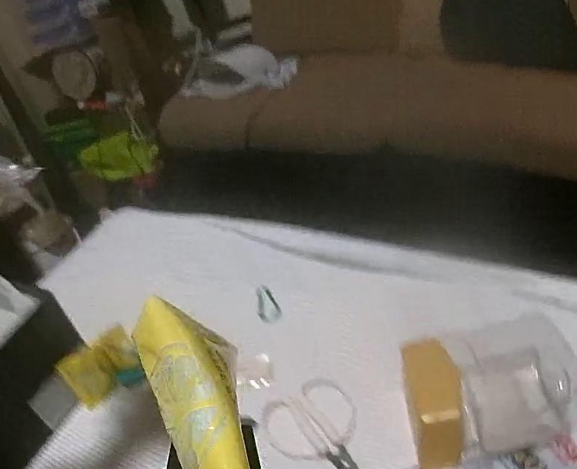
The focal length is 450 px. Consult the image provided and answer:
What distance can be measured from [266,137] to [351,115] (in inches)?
8.11

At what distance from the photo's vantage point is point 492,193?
88.7 cm

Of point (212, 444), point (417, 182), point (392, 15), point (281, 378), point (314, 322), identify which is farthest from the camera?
point (392, 15)

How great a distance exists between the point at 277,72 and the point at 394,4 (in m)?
0.46

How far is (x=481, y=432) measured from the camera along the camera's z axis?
0.28 metres

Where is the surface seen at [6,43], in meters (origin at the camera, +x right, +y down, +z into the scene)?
(-1.144, -0.893, 1.558)

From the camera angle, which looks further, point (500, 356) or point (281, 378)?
point (281, 378)

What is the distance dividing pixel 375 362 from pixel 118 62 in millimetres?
1718

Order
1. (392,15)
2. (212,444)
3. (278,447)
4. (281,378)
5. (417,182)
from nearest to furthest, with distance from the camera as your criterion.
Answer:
1. (212,444)
2. (278,447)
3. (281,378)
4. (417,182)
5. (392,15)

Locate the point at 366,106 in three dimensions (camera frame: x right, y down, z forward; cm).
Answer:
(18.0, -29.0, 98.5)

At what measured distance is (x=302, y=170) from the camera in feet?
3.50

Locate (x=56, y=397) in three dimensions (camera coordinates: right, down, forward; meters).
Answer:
(-0.219, 0.152, 0.370)

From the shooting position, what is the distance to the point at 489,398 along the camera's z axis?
280 mm

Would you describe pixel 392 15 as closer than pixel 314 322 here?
No

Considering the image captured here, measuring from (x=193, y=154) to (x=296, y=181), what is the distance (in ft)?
0.98

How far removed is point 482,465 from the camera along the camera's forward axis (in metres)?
0.27

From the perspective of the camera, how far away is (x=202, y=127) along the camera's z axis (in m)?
1.12

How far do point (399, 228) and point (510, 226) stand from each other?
0.843 feet

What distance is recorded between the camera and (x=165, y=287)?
529mm

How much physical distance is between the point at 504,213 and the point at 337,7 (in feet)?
2.83

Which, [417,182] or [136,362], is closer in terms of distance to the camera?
[136,362]

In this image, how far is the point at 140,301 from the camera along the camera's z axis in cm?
51.7

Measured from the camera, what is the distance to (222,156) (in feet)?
3.76
